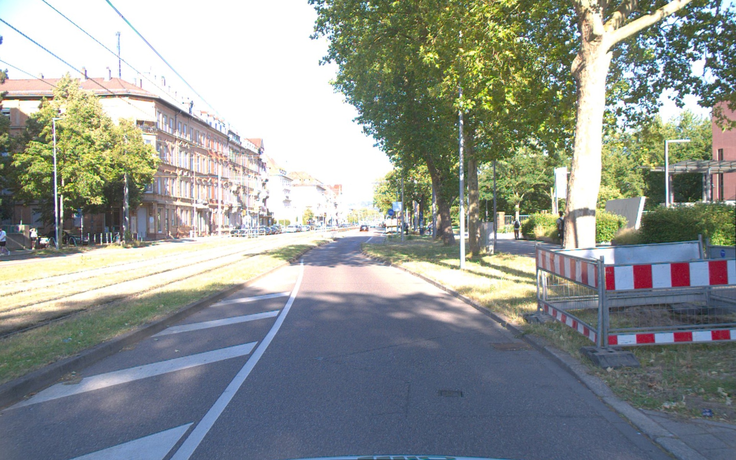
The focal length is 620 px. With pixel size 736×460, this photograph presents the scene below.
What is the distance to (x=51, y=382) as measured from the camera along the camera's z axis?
237 inches

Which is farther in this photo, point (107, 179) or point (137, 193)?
point (137, 193)

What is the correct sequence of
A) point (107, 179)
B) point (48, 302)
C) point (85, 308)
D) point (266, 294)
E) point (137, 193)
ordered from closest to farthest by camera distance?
point (85, 308), point (48, 302), point (266, 294), point (107, 179), point (137, 193)

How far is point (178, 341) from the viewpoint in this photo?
8631 millimetres

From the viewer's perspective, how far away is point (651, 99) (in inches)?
718

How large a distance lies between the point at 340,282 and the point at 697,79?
11531 mm

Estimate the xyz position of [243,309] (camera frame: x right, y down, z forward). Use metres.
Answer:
(-2.61, 1.58, 12.32)

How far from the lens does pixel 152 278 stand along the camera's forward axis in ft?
61.1

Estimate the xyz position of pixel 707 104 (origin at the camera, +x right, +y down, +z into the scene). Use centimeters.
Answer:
(925, -321, 1717)

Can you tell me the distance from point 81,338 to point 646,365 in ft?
23.3

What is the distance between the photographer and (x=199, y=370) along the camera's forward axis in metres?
6.87

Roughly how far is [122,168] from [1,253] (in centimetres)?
1418

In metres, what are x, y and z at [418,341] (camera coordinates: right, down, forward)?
(0.61, 1.53, 8.62)

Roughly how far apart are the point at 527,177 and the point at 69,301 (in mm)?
59014

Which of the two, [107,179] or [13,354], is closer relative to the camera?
[13,354]

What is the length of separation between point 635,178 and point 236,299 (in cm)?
7315

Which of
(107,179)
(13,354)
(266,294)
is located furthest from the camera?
(107,179)

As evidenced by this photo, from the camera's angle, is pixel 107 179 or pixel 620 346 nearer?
pixel 620 346

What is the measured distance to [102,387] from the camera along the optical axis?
608 cm

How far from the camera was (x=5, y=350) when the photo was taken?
7827 mm

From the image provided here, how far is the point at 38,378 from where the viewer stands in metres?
5.95

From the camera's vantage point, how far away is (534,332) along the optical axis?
8636 mm

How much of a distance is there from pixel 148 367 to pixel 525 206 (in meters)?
70.7
